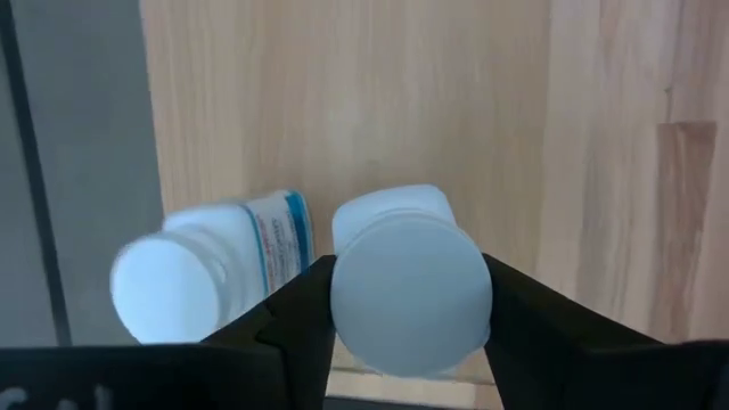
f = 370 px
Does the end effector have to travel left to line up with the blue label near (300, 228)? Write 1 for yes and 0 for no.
1
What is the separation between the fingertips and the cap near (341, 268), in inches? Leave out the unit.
1.2
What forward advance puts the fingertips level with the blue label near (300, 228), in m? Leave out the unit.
0.058
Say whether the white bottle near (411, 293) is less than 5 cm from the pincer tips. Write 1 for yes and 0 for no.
1
